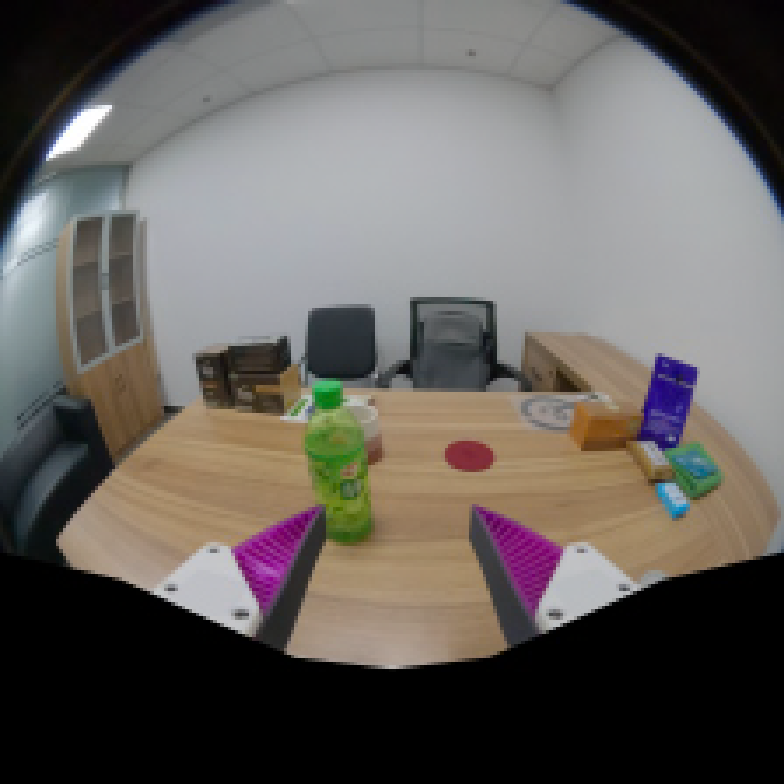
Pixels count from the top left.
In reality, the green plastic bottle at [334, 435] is 2.4 inches wide.
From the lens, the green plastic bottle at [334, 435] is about 11.2 inches away.
